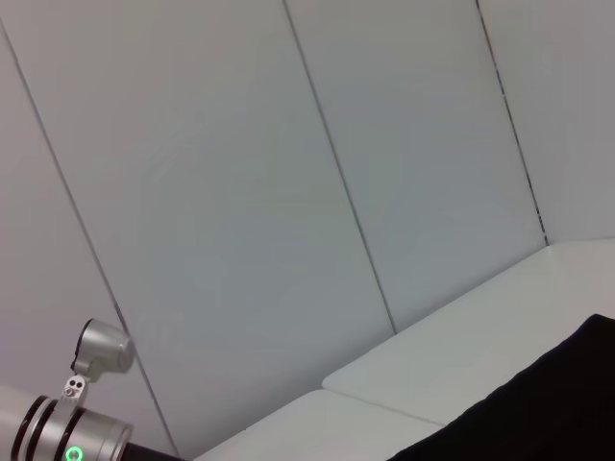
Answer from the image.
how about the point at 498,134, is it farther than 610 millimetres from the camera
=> yep
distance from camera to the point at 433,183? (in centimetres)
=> ~102.1 centimetres
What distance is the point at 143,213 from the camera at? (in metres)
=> ~0.803 metres
